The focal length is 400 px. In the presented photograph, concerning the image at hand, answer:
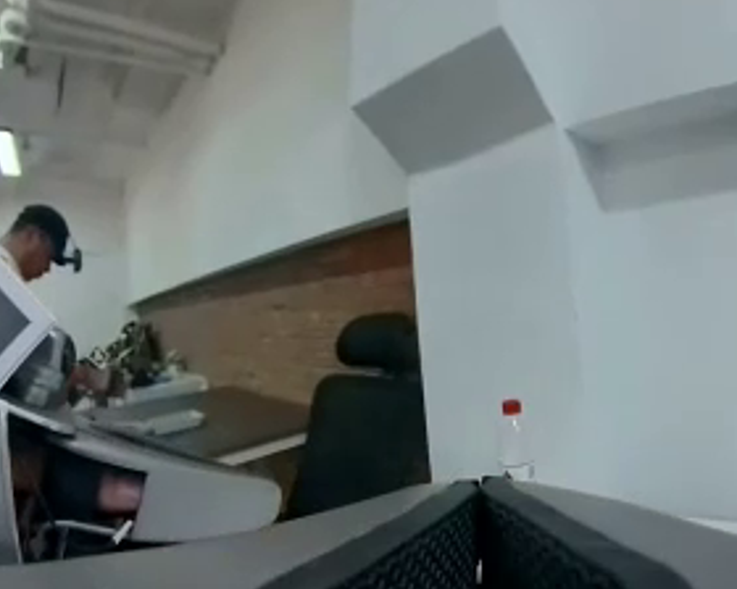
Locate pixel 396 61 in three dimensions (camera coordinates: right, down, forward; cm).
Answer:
(3.8, -47.2, 74.1)

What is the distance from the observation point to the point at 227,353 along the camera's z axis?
245.4 cm

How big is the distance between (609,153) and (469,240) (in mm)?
362

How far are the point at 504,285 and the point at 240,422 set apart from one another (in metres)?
1.31

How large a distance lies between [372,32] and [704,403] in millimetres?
1054

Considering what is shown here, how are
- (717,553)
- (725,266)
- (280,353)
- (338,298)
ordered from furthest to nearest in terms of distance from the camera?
(280,353) → (338,298) → (725,266) → (717,553)

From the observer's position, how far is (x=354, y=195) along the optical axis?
120.6cm

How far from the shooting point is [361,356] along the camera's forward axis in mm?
1277

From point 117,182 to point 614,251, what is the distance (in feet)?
20.52

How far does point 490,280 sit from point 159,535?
70.9 cm

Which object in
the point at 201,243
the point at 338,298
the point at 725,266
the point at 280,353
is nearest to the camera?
the point at 725,266

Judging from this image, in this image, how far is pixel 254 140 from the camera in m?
1.80

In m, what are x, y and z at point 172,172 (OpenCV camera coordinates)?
(-1.567, -0.930, 3.048)

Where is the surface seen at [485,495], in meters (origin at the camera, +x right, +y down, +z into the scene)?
(0.029, 0.055, 0.097)

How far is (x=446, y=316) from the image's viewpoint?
853 mm

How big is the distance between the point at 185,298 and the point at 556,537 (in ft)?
11.17

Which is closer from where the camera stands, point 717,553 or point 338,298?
point 717,553

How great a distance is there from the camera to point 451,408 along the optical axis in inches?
33.48

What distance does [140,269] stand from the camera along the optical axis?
4.08m

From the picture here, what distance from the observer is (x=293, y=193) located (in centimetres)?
149.7

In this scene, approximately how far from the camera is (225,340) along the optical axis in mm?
2480

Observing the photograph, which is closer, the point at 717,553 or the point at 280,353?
the point at 717,553

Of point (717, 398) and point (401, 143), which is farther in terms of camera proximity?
point (401, 143)
